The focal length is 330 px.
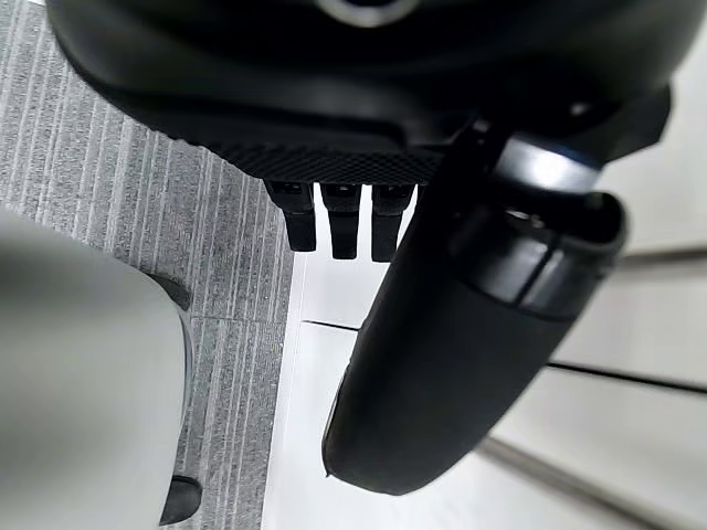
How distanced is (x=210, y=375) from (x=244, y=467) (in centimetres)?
16.3

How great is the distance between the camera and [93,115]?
1.553ft

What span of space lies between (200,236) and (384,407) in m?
0.55

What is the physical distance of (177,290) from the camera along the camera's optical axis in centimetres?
50.8

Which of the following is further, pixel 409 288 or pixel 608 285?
pixel 608 285

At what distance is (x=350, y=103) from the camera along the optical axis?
0.158 ft

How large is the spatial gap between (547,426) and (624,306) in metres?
0.05

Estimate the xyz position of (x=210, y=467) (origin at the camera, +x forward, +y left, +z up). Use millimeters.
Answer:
(518, 251, -295)

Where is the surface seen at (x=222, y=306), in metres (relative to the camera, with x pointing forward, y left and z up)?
(0.535, 0.239, -0.041)

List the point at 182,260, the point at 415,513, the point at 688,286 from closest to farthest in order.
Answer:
1. the point at 688,286
2. the point at 415,513
3. the point at 182,260

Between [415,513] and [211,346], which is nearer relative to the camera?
[415,513]

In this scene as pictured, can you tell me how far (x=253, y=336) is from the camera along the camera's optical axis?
0.55 m

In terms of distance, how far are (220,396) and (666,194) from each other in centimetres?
58.1

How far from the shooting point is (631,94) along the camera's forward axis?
4.7 cm

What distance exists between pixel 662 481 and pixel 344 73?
0.13m

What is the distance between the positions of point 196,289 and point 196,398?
170 millimetres

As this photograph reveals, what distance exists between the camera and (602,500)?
0.345 ft

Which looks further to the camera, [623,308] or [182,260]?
[182,260]

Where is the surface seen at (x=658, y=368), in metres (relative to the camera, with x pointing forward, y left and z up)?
(0.098, -0.087, -0.026)

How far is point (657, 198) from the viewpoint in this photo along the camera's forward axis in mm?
102

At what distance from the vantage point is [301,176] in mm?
82

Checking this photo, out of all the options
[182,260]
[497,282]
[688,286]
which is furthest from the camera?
[182,260]

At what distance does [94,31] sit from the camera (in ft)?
0.14
